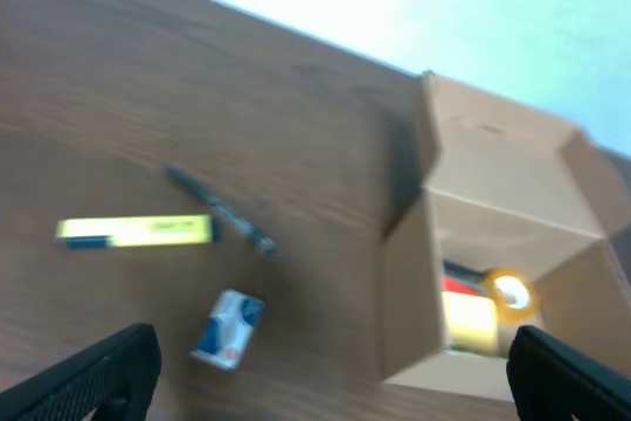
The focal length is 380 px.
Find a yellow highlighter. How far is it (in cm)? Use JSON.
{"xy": [90, 233], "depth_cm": 29.5}
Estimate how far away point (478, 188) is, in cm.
34.3
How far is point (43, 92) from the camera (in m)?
0.376
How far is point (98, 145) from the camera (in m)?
0.361
